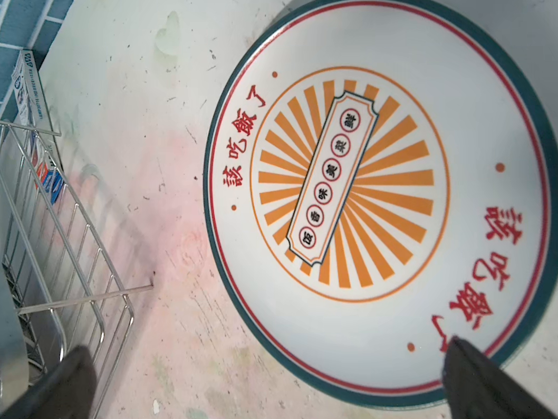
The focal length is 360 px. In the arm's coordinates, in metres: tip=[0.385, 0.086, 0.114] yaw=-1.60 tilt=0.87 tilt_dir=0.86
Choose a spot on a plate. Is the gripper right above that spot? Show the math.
Plate: pixel (385, 192)
Where the gripper would land: (393, 284)
Offset right in the image: about -0.003 m
Offset up in the image: about 0.038 m
Image right, in the arm's axes = (cos(yaw), sin(yaw)) = (cos(-1.60), sin(-1.60)) = (-0.029, -1.000)
Image up, in the arm's axes = (-sin(yaw), cos(yaw)) = (1.000, -0.029)
Move = offset right * image right + offset up * image up = -0.003 * (-0.029, -1.000) + 0.038 * (1.000, -0.029) = (0.038, 0.002) m
New position = tip + move = (0.385, 0.086) + (0.038, 0.002) = (0.423, 0.088) m
Distance to move = sqrt(0.038^2 + 0.002^2) = 0.038 m
Lined up (within 0.02 m)? 0.038 >= 0.02, so no
